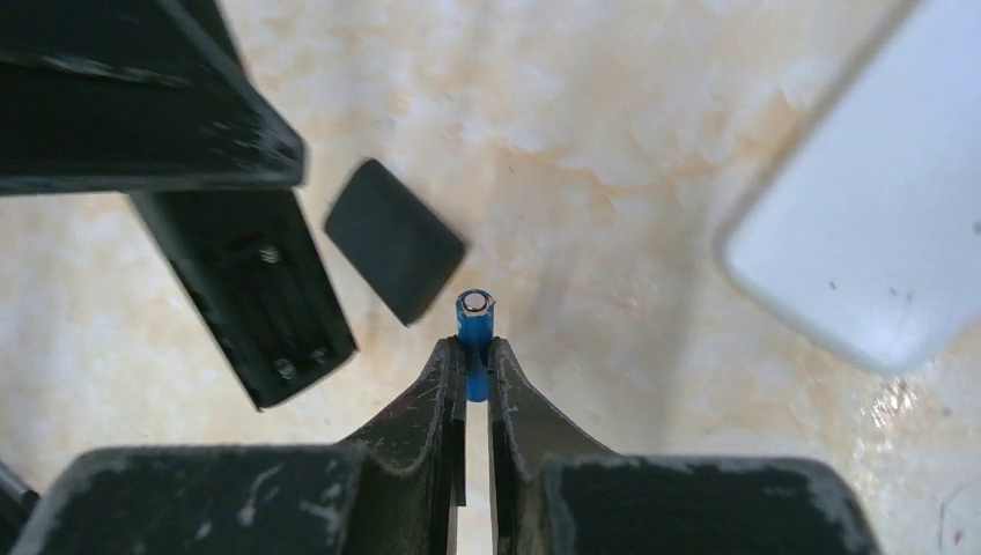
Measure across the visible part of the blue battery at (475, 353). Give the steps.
Real size ≈ 3.2 cm
Opposite edges: (475, 289), (475, 401)
Size in pixels = 401 − 289 = 112 px
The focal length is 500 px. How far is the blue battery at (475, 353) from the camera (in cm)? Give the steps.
Distance from the camera = focal length × real size ÷ size in pixels = 500 × 3.2 ÷ 112 = 14.3 cm
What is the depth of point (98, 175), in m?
0.10
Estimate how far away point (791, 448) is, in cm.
14.3
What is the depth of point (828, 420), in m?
0.14
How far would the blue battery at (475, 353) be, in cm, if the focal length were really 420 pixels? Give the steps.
Distance from the camera = focal length × real size ÷ size in pixels = 420 × 3.2 ÷ 112 = 12.0 cm
